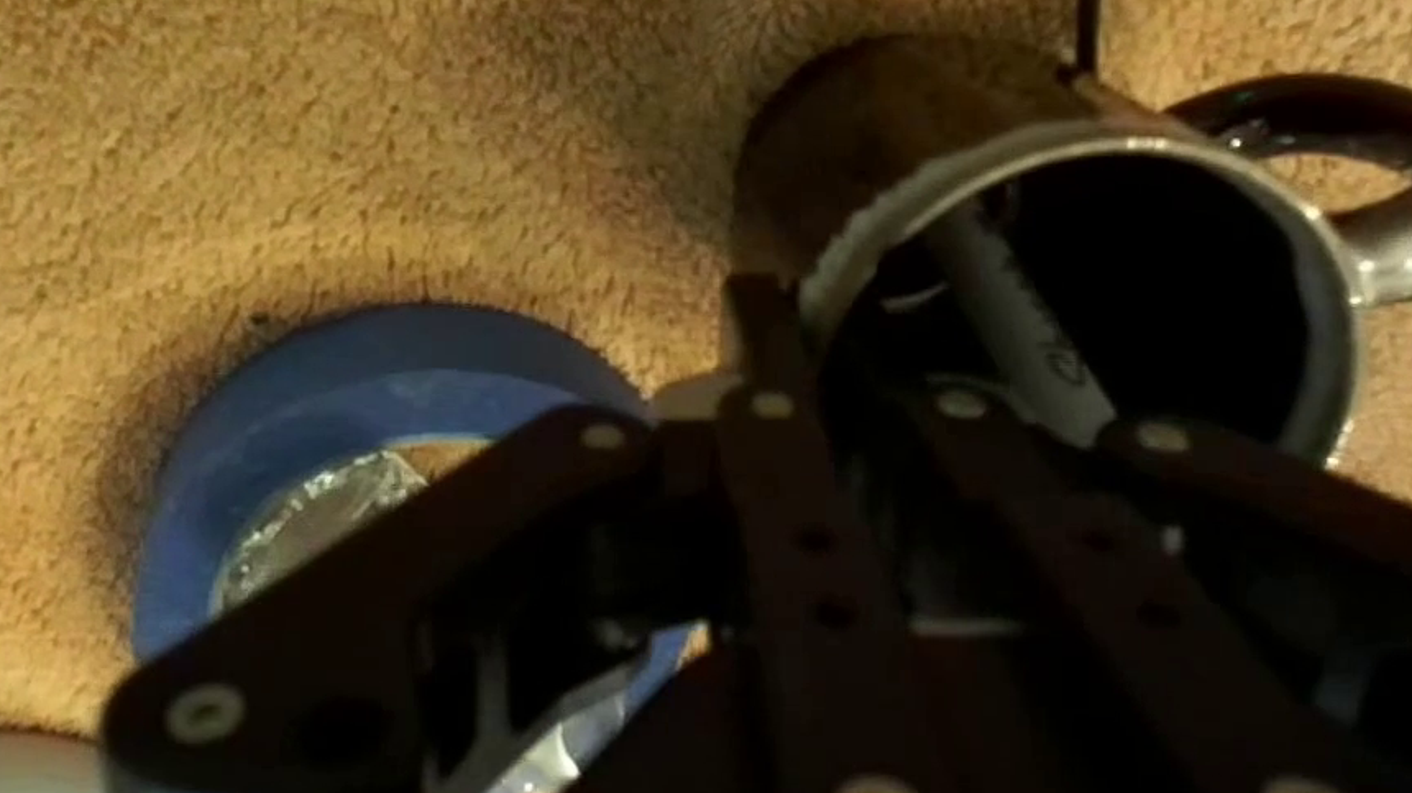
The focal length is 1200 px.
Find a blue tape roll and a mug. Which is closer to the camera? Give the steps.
Blue tape roll: pixel (399, 373), depth ≈ 20.8 cm
Mug: pixel (946, 160), depth ≈ 15.0 cm
Compare the depths: 15.0 < 20.8
Closer: mug
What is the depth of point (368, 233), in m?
0.221
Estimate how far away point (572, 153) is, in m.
0.220
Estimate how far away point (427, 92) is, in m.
0.212
